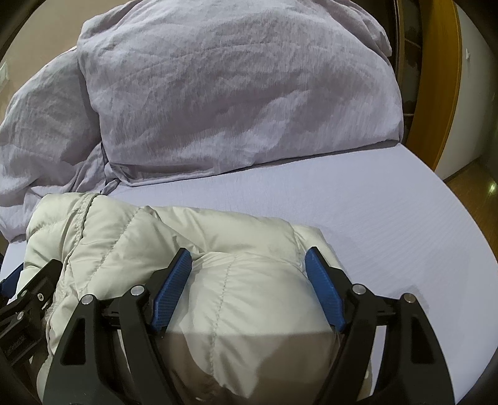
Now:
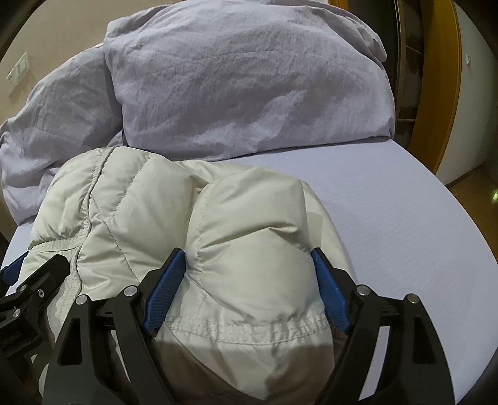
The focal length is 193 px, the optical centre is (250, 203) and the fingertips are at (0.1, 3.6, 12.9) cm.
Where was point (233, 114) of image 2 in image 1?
[223, 121]
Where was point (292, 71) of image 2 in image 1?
[294, 67]
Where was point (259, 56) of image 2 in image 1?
[253, 50]
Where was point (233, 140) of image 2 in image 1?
[223, 152]
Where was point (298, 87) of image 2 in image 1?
[301, 87]
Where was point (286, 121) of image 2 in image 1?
[287, 128]
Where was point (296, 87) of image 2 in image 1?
[299, 87]
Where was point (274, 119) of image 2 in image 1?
[273, 126]
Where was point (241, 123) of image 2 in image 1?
[232, 131]
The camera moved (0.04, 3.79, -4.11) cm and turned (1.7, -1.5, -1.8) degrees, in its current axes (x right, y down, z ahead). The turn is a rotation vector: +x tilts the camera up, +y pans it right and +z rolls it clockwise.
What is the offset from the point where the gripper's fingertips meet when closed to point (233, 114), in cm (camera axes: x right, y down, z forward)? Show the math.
Same point in image 1: (223, 121)
Lens distortion: too large to triangulate
Depth ≈ 26.9 cm
Right of the camera ≈ -2.5 cm
Down from the camera ≈ -13.4 cm
Offset = (right, down, depth) - fingertips = (-2.5, -13.4, 26.9) - (0.1, 3.6, 12.9) = (-2.6, -17.0, 14.0) cm
If I closed now, would that point be between the fingertips? no
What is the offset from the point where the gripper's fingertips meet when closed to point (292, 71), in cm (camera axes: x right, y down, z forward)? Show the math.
Same point in image 1: (294, 67)
Lens distortion: too large to triangulate
Depth ≈ 23.4 cm
Right of the camera ≈ 6.3 cm
Down from the camera ≈ -19.7 cm
Offset = (right, down, depth) - fingertips = (6.3, -19.7, 23.4) - (0.1, 3.6, 12.9) = (6.2, -23.3, 10.5) cm
If I closed now, would that point be between the fingertips? no
